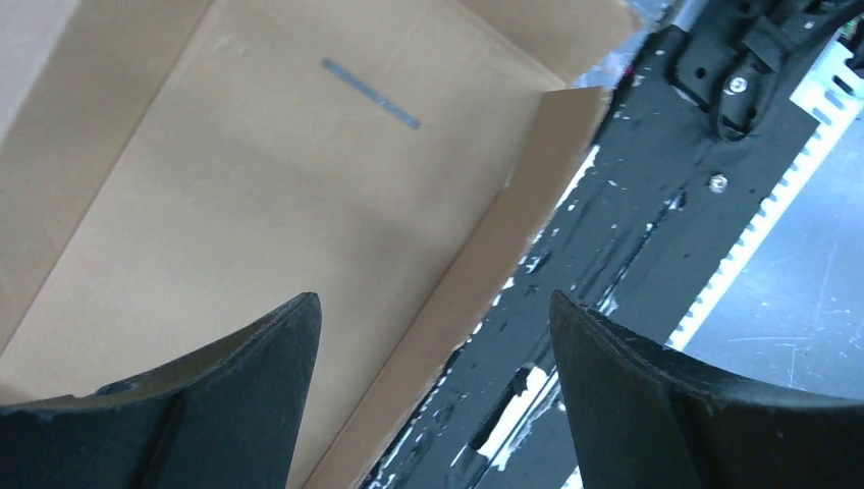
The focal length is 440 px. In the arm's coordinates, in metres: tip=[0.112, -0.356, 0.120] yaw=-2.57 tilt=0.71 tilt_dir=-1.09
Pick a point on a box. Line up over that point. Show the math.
Box: pixel (265, 150)
Going straight down, the gripper lands at: (420, 246)
Error right in the image ≈ -0.082 m
Error up in the image ≈ 0.055 m
Image right, in the arm's axes = (cos(yaw), sin(yaw)) = (cos(-2.57), sin(-2.57)) = (-0.841, -0.541)
Image up, in the arm's axes = (-sin(yaw), cos(yaw)) = (0.541, -0.841)
Move = error right · image right + error up · image up = -0.082 · (-0.841, -0.541) + 0.055 · (0.541, -0.841) = (0.099, -0.002) m
New position = tip + move = (0.112, -0.356) + (0.099, -0.002) = (0.211, -0.358) m
Length of the move = √(0.099² + (-0.002)²) = 0.099 m
Already lined up (within 0.02 m)? 0.099 ≥ 0.02, so no
